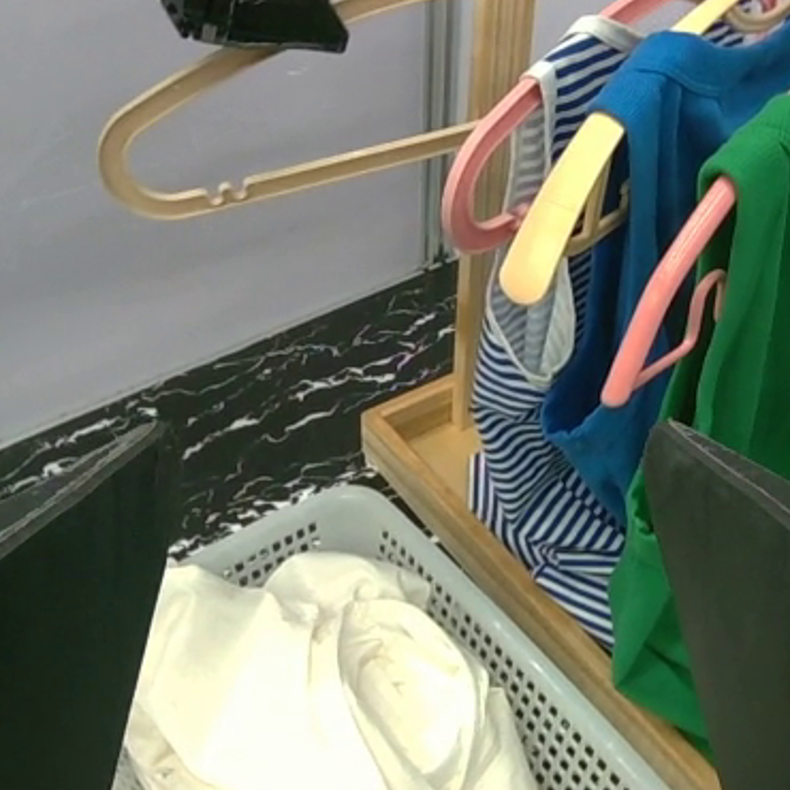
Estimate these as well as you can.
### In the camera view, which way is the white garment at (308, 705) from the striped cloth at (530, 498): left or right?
left

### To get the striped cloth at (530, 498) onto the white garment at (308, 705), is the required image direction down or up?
down

